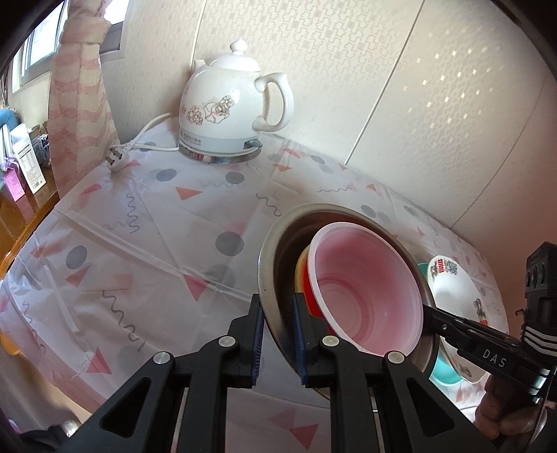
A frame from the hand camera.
How far do you reckon the translucent pink bowl near (365, 289) is from the patterned tablecloth near (139, 244)?
[A] 0.48 m
[B] 0.23 m
B
How far do you reckon the white floral kettle near (229, 114) is from the surface at (444, 150)?
[A] 0.18 m
[B] 0.46 m
[C] 0.28 m
[D] 0.73 m
B
How far do you reckon the surface at (363, 369) is from the steel bowl near (272, 250)?
[A] 0.06 m
[B] 0.09 m
B
How far do you reckon the surface at (283, 209) is from the surface at (226, 368)?
[A] 0.16 m
[B] 0.23 m
B
How far do you reckon the surface at (118, 152) is from the surface at (102, 278)?
[A] 0.32 m
[B] 0.07 m
[C] 0.19 m
[D] 0.12 m
C
what is distance of the patterned tablecloth near (139, 244) to the camera
[A] 0.19 m
[B] 0.13 m
A
The white floral kettle near (229, 114) vs the translucent pink bowl near (365, 289): how much deeper into the scene is the first?
[A] 0.55 m
[B] 0.14 m
[C] 0.07 m
[D] 0.27 m
C
